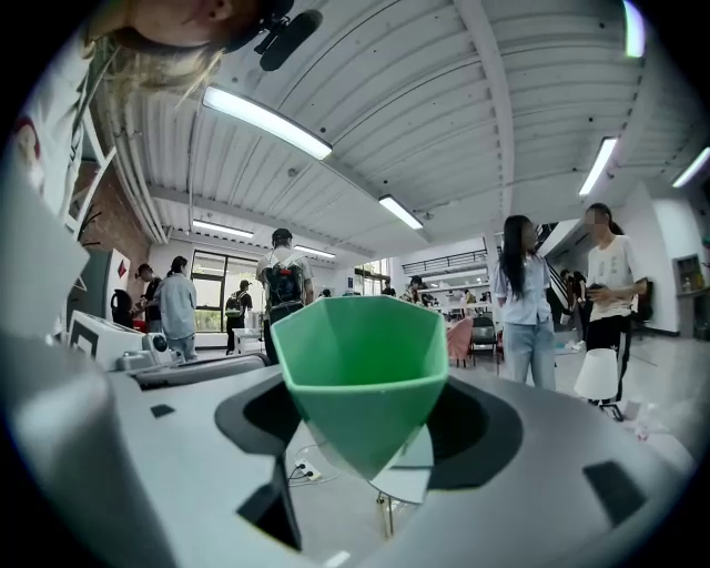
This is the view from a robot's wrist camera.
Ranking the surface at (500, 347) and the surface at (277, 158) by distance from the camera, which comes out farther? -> The surface at (500, 347)
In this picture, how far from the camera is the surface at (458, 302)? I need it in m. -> 3.4 metres
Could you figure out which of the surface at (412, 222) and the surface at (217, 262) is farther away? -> The surface at (217, 262)
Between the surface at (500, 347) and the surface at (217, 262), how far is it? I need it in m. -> 7.3 metres
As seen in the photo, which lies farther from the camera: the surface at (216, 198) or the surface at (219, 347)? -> The surface at (219, 347)
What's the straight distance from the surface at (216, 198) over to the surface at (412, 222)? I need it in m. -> 3.5 metres
